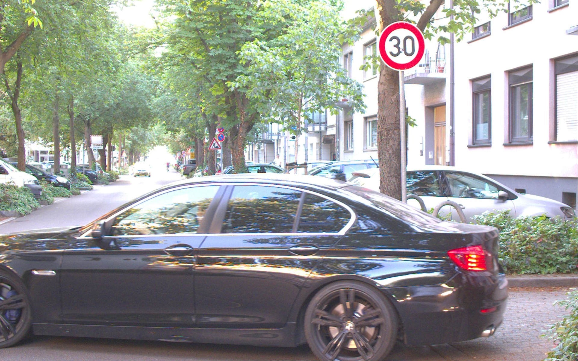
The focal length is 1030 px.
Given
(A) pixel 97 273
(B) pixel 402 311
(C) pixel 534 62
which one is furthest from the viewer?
(C) pixel 534 62

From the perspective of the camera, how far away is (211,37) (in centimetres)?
3816

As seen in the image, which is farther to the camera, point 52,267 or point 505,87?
point 505,87

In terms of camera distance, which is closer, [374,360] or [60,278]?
[374,360]

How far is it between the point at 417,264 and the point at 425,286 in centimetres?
17

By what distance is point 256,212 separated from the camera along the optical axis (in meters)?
8.14

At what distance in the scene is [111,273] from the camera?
7.90 meters

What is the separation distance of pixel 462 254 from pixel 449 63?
25.9m

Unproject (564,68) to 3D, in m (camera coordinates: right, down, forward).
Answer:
(6.35, -2.46, 23.62)

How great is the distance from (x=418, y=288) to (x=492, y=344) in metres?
0.69

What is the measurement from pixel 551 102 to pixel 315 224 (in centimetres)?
1751

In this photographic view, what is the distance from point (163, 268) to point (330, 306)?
1.33 m

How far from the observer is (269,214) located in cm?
890

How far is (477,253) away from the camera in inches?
293

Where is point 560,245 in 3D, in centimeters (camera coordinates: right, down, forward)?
(336, 84, 1266)

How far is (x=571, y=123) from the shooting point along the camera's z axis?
917 inches

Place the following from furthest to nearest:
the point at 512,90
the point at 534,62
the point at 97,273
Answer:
the point at 512,90 > the point at 534,62 > the point at 97,273

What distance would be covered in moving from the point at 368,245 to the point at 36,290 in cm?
266

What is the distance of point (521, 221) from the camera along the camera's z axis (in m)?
14.0

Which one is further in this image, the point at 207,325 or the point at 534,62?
the point at 534,62

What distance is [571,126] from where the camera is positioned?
23388 millimetres

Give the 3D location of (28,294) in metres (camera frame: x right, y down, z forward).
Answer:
(-2.12, 0.96, 8.43)

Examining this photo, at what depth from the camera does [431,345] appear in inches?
287
